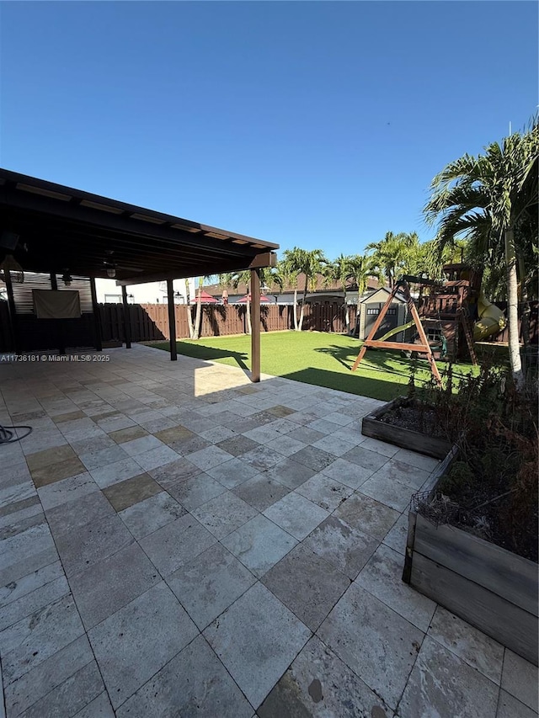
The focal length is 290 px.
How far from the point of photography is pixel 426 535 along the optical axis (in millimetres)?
1545

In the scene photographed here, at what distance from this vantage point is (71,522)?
215cm

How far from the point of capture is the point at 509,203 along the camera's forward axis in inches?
151

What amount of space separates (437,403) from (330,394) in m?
2.27

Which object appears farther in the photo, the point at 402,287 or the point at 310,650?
the point at 402,287

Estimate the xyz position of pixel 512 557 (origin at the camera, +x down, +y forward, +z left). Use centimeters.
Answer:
(89, 130, -109)

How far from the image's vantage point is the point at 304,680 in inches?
47.9

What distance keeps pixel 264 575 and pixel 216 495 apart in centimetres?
87

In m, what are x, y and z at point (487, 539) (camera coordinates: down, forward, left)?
(0.91, 1.46, -1.09)

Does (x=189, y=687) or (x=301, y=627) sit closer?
(x=189, y=687)

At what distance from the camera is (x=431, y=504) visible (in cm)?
163

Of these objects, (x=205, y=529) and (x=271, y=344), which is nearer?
(x=205, y=529)

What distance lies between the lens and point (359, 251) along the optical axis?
14.9 m

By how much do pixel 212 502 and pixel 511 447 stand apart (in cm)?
240

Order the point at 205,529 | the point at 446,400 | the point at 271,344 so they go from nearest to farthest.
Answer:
the point at 205,529 → the point at 446,400 → the point at 271,344

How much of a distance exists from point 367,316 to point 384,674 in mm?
12468

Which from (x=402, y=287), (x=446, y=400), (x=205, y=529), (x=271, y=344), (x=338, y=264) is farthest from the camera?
(x=338, y=264)

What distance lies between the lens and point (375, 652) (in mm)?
1329

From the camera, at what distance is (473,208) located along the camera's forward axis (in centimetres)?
451

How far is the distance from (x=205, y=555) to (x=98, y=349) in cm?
1053

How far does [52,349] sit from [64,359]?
166 centimetres

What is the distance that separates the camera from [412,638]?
4.56ft

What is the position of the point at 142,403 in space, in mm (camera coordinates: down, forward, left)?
(747, 4867, 2122)
